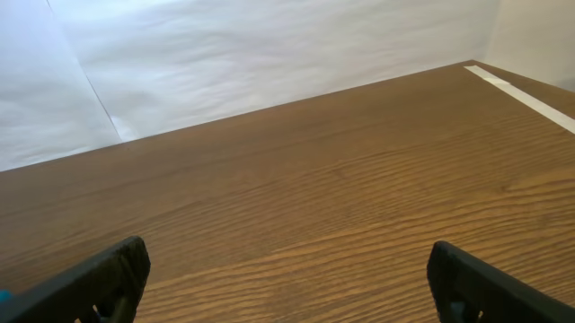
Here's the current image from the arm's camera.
Let me know the depth of the point at (233, 221). Use centimeters.
The depth of the point at (233, 221) is 36.0 centimetres.
What is the depth value of the point at (314, 156) (centimeters)?
From the viewpoint of this photo, the point at (314, 156) is 44.3 centimetres away.
camera to the point at (385, 99) distance pls
Use centimeters.
The point at (385, 99) has a depth from the camera of 56.0 centimetres.
Nearer to camera: the point at (106, 227), or the point at (315, 124)?
In the depth comparison of the point at (106, 227) and the point at (315, 124), the closer one is the point at (106, 227).
So is the point at (301, 223) further from the camera than 60 centimetres, would you say? Yes or no?
no
